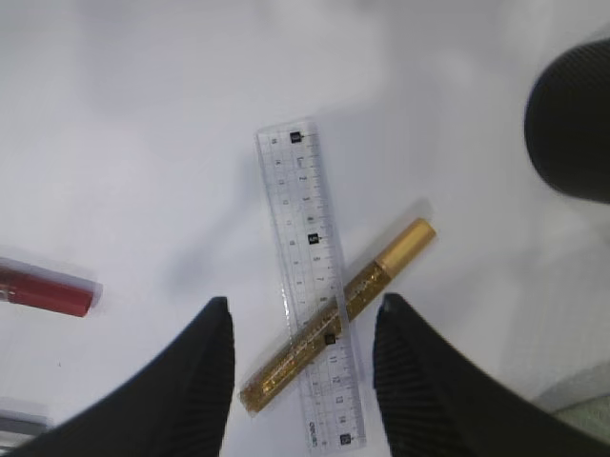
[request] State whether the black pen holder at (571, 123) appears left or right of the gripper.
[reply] Right for the black pen holder at (571, 123).
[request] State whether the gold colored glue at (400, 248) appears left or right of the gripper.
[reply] Right for the gold colored glue at (400, 248).
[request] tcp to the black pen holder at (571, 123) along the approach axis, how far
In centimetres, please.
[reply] I'd say 10.5 cm.
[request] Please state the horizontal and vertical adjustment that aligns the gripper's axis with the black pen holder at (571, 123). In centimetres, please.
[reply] The in-plane displacement from the gripper axis to the black pen holder at (571, 123) amounts to 12.2 cm right and 2.1 cm up.
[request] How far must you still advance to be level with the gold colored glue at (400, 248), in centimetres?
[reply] Roughly 10.4 cm ahead of the tips.
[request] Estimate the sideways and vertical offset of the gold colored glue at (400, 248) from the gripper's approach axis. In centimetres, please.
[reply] Move the gripper 5.1 cm right and 4.1 cm down.
